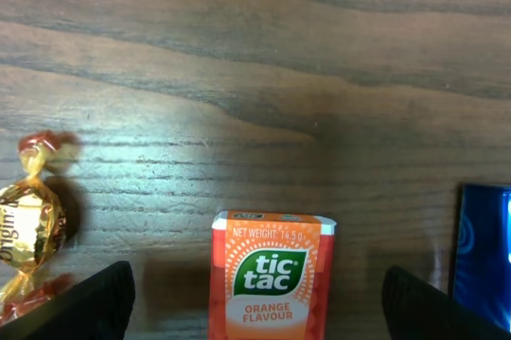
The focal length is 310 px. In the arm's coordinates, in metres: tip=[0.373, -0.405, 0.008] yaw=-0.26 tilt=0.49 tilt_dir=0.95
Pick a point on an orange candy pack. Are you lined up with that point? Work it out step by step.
Orange candy pack: pixel (272, 246)
Where the gripper would land: (252, 284)
Error right in the picture ≈ 0.003 m
Error up in the picture ≈ 0.015 m
Picture right, in the arm's axes = (cos(yaw), sin(yaw)) = (cos(-0.26), sin(-0.26)) = (0.966, -0.257)
Picture up, in the arm's axes = (-sin(yaw), cos(yaw)) = (0.257, 0.966)
Move = error right × picture right + error up × picture up = 0.003 × (0.966, -0.257) + 0.015 × (0.257, 0.966) = (0.007, 0.014) m
New position = tip + move = (0.373, -0.405) + (0.007, 0.014) = (0.380, -0.391) m
Distance to move = √(0.007² + 0.014²) = 0.016 m
Lined up (within 0.02 m)? 0.016 < 0.02, so yes
